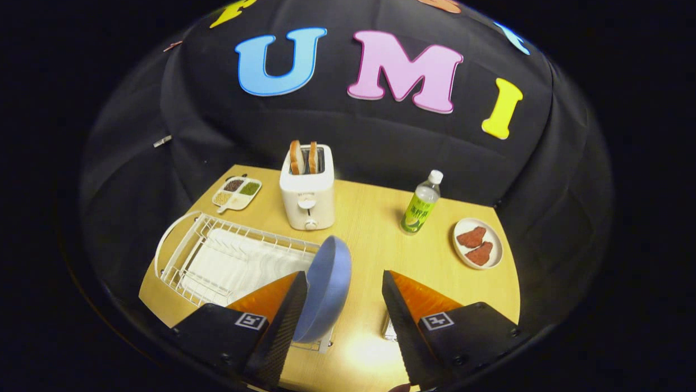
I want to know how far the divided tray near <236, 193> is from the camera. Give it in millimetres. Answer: 513 millimetres.
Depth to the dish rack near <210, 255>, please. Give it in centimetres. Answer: 34 centimetres.
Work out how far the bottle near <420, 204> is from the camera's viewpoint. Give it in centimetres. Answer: 39 centimetres.
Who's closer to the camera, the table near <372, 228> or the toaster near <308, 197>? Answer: The toaster.
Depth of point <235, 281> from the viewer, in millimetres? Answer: 304 millimetres.
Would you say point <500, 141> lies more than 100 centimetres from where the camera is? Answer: No.
